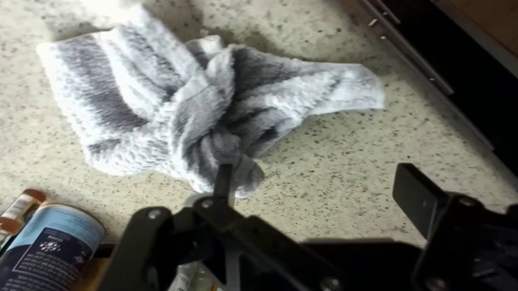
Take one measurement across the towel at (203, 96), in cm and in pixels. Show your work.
Real size ≈ 9.9 cm
Edges: (182, 179), (220, 37)
Size in the image = √((220 − 182)² + (179 − 37)²) = 147 px
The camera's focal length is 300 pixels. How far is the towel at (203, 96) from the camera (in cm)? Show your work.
Depth = focal length × real size ÷ size in the image = 300 × 9.9 ÷ 147 = 20.2 cm
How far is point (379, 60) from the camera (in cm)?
20.9
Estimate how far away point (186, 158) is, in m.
0.176
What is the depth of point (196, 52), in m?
0.205
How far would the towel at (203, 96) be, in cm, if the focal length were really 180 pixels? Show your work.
Depth = focal length × real size ÷ size in the image = 180 × 9.9 ÷ 147 = 12.1 cm
